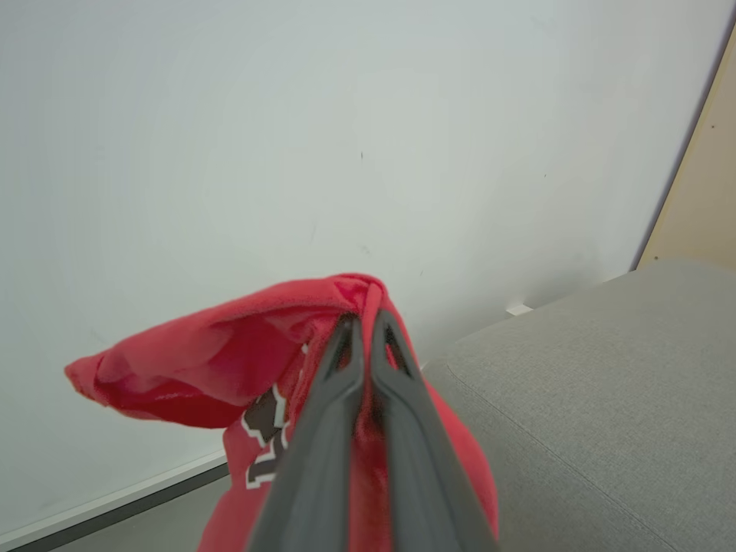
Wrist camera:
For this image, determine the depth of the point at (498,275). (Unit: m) 1.030 m
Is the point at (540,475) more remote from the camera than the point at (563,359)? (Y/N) N
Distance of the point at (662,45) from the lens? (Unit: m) 1.061 m
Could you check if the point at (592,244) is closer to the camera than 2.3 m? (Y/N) Y
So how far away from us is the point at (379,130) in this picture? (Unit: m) 0.639 m
